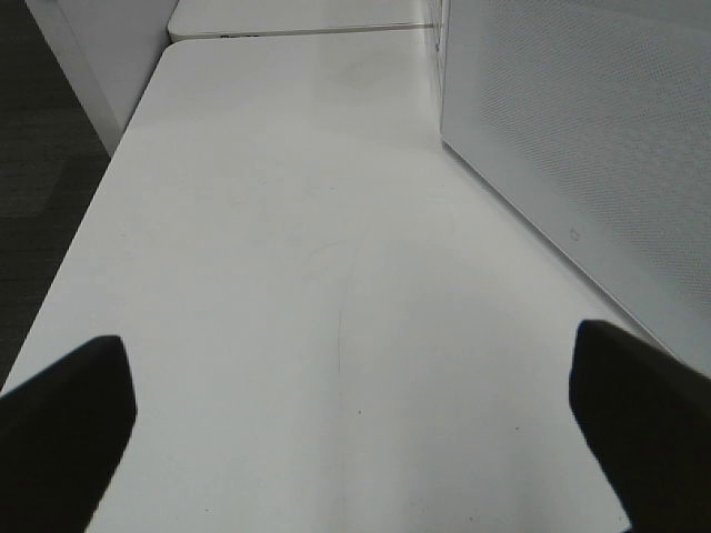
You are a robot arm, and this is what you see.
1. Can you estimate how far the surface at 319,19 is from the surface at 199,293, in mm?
~455 millimeters
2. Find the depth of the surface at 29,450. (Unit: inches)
~3.4 inches
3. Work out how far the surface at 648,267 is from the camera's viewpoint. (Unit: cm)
~37.0 centimeters
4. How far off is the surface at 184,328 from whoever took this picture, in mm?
~437 millimeters
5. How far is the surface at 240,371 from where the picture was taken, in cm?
~40.7 centimeters
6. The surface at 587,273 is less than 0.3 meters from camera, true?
no
